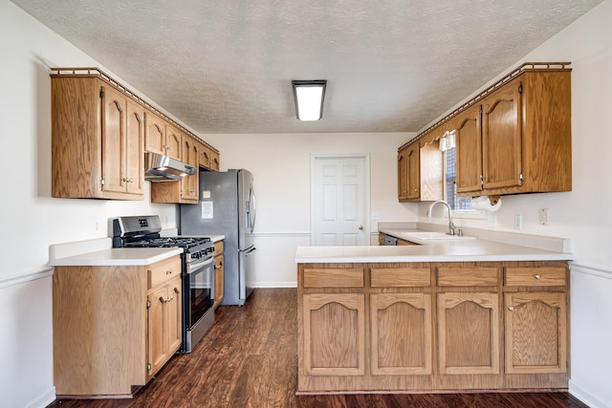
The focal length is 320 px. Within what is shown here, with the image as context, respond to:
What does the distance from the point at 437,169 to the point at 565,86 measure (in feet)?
6.16

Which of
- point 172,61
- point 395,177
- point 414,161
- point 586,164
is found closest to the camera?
point 586,164

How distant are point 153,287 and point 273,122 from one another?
2.68 metres

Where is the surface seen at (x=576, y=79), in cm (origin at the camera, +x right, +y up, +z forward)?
(168, 77, 199)

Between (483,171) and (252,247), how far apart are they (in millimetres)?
3009

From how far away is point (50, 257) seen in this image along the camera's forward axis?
79.4 inches

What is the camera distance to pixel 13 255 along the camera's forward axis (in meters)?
1.80

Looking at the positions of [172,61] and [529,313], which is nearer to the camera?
[529,313]

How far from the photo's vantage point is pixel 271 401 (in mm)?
2016

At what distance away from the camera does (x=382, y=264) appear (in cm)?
206

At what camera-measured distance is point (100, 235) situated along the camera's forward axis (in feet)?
8.26

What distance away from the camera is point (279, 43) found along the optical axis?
2201mm

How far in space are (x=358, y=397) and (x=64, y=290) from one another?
200 cm

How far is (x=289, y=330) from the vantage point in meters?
3.19

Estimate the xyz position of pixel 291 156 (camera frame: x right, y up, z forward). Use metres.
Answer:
(-0.22, 0.72, 4.82)

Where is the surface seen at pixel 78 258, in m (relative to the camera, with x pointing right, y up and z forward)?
(-1.49, -0.36, 2.09)

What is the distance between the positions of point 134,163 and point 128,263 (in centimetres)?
84

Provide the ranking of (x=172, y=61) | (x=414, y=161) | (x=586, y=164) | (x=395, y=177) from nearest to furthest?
1. (x=586, y=164)
2. (x=172, y=61)
3. (x=414, y=161)
4. (x=395, y=177)

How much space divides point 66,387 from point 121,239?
1.08 metres

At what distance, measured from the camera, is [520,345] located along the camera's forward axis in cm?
204

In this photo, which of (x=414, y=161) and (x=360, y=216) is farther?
(x=360, y=216)

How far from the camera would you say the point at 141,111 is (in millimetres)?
2578

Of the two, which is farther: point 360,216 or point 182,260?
point 360,216
